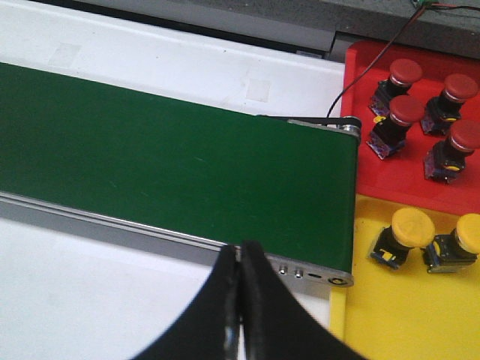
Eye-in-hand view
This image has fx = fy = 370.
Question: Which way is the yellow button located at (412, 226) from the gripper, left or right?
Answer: right

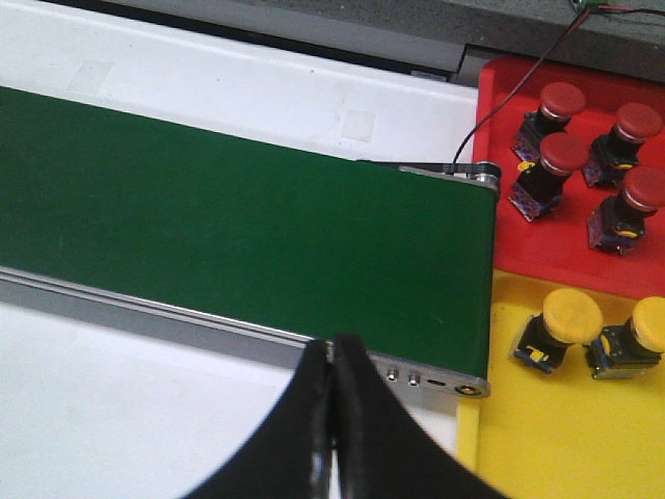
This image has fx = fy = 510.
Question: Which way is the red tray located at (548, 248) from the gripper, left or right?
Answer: right

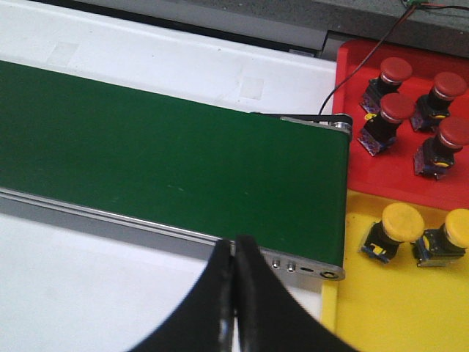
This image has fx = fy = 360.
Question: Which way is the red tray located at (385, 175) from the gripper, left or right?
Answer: right

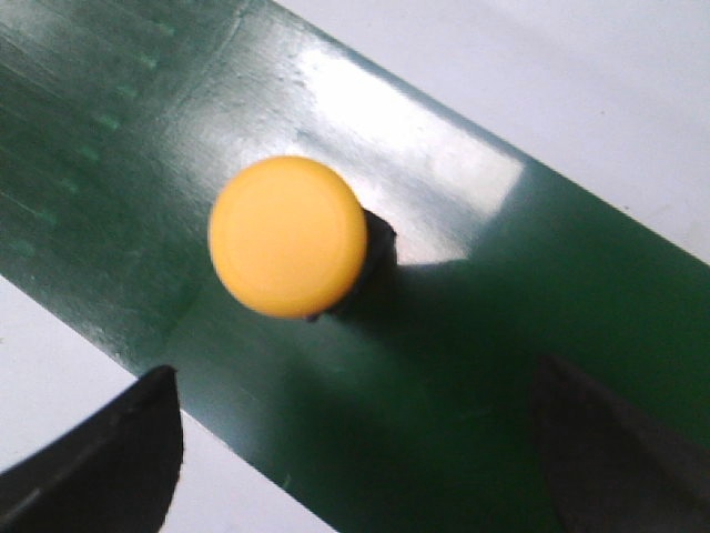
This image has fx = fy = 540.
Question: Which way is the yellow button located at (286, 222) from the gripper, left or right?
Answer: left

